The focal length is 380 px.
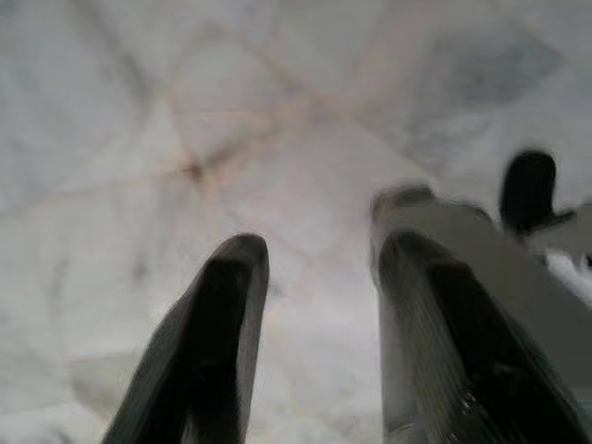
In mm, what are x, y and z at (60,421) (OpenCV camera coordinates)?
(-522, 445, 820)

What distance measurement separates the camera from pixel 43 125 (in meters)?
0.775

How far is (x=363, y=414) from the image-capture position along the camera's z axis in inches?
26.80

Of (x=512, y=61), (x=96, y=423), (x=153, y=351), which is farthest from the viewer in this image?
(x=96, y=423)

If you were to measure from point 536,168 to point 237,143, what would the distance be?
0.465 m

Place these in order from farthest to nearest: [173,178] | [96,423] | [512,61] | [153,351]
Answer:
[96,423] > [173,178] > [512,61] > [153,351]

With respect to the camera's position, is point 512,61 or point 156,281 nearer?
point 512,61

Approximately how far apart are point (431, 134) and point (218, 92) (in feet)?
1.166

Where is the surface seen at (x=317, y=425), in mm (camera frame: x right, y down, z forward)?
(35, 383, 696)

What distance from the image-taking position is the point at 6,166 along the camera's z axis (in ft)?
2.632

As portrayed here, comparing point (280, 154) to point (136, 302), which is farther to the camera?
point (136, 302)

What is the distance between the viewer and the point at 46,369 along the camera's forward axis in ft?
2.664

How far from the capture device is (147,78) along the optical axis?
658 mm

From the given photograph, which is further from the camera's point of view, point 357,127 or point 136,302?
point 136,302

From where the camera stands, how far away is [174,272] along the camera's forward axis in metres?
0.698

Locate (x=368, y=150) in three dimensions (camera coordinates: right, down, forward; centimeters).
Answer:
(11.3, -11.1, 61.2)

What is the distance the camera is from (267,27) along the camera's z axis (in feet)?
1.999

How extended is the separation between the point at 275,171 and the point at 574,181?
0.472 meters

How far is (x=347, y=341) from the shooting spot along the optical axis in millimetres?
663

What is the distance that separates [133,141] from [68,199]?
0.208m

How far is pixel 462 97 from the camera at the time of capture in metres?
0.582

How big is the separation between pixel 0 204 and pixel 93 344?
361 millimetres

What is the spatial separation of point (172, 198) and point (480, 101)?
53.6cm
